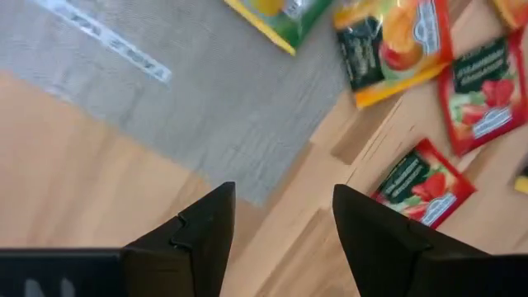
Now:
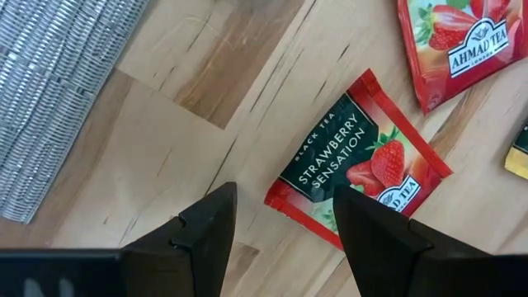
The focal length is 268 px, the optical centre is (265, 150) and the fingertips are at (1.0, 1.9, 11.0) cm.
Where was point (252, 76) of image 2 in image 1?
[366, 140]
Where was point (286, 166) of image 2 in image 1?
[379, 184]
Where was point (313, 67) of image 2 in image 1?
[396, 135]
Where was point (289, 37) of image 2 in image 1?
[385, 122]
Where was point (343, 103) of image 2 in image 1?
[411, 153]
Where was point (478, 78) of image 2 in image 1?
[492, 137]
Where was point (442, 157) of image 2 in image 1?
[471, 181]
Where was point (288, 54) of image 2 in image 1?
[384, 129]
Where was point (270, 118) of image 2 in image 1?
[372, 160]
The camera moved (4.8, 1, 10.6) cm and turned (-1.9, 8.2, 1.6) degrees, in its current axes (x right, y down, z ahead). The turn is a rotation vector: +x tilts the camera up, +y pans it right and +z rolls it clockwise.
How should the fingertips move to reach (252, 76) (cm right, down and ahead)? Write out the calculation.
In image 1: (366, 140)
Lens distortion: small
With the camera's turn undone = (366, 140) rotated by (1.9, -8.2, -1.6) degrees = (324, 129)
Disparity in x = 324 − 252 = 72 px
Pixels from centre = 324 − 265 = 59 px
Depth = (focal length × move right − pixels from centre × move ahead) ÷ disparity = (268 × 4.8 − 59 × 10.6) ÷ 72 = (1286.4 − 625.4) ÷ 72 = 661 ÷ 72 = 9.2 cm
Right of the camera = (x − centre x) × depth ÷ focal length = (252 − 265) × 9.2 ÷ 268 = -0.4 cm
Down from the camera = (y − centre y) × depth ÷ focal length = (76 − 150) × 9.2 ÷ 268 = -2.5 cm
From the fingertips = (right, down, depth) − fingertips = (-0.4, -2.5, 9.2) − (1.0, 1.9, 11.0) = (-1.4, -4.4, -1.8) cm
Between the fingers? no
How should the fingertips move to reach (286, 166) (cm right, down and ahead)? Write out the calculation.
In image 1: (379, 184)
Lens distortion: small
With the camera's turn undone = (379, 184) rotated by (1.9, -8.2, -1.6) degrees = (336, 171)
Disparity in x = 336 − 286 = 50 px
Pixels from centre = 336 − 265 = 71 px
Depth = (focal length × move right − pixels from centre × move ahead) ÷ disparity = (268 × 4.8 − 71 × 10.6) ÷ 50 = (1286.4 − 752.6) ÷ 50 = 533.8 ÷ 50 = 10.7 cm
Right of the camera = (x − centre x) × depth ÷ focal length = (286 − 265) × 10.7 ÷ 268 = 0.8 cm
Down from the camera = (y − centre y) × depth ÷ focal length = (166 − 150) × 10.7 ÷ 268 = 0.6 cm
From the fingertips = (right, down, depth) − fingertips = (0.8, 0.6, 10.7) − (1.0, 1.9, 11.0) = (-0.2, -1.3, -0.3) cm
Between the fingers? maybe
